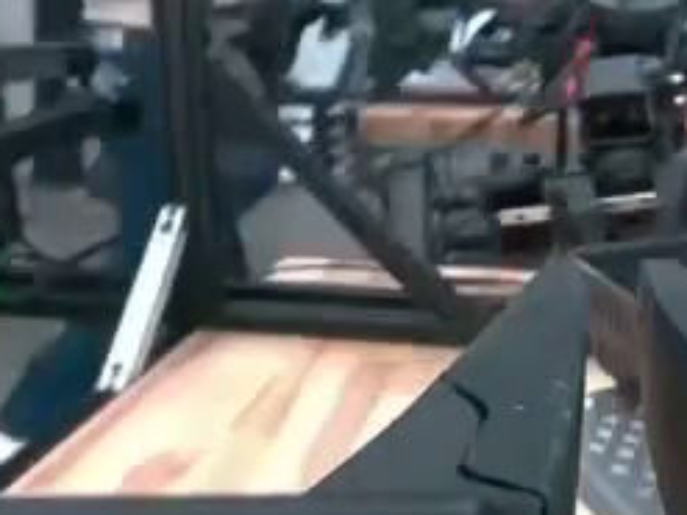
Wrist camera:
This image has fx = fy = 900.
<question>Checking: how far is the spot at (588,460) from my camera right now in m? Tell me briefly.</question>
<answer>Somewhere near 0.336 meters.</answer>
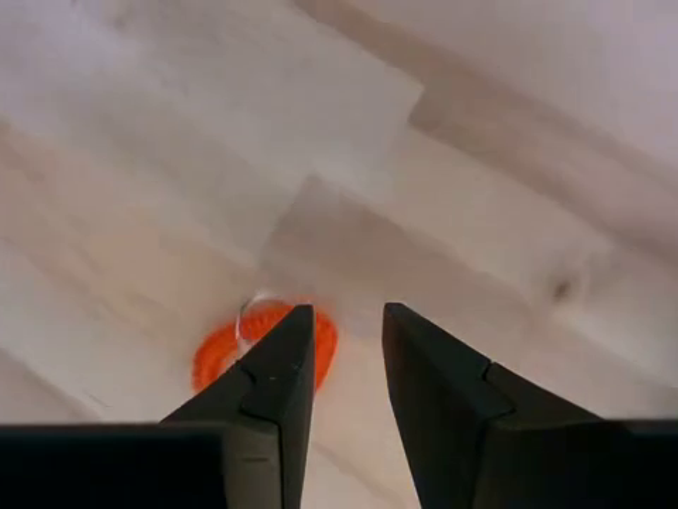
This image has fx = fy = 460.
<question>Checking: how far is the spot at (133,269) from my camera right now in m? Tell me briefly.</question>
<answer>Somewhere near 0.186 meters.</answer>
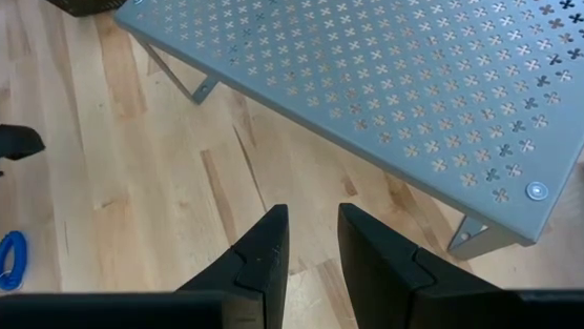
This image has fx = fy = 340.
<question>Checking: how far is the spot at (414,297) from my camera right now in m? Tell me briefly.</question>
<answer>Somewhere near 0.060 meters.</answer>
